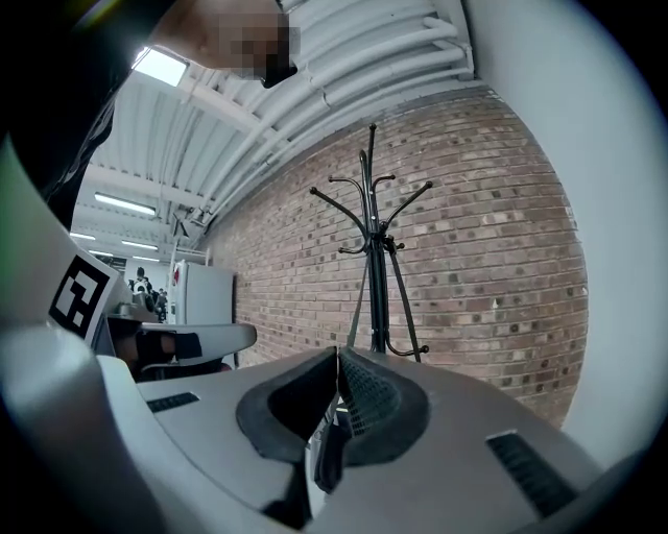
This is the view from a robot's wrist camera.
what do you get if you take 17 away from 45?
28
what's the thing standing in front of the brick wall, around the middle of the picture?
a coat rack
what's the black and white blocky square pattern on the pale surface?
a fiducial marker
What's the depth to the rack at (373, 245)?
0.443 meters
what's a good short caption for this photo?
robot gripper's view of an industrial-style room
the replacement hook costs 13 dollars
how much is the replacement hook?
the replacement hook is 13 dollars.
